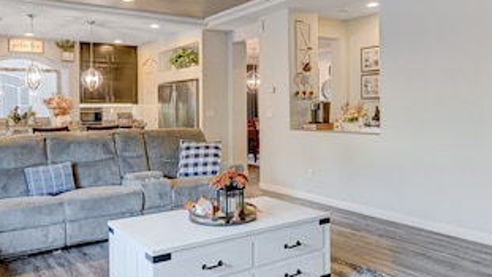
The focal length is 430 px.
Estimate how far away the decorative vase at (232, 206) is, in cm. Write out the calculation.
Edges: (231, 185), (230, 222)
Real size ≈ 23.4 cm
Size in the image = √((231 - 230)² + (222 - 185)²) = 37 px
Distance = focal length × real size / size in the image = 430 × 23.4 / 37 = 271.9 cm
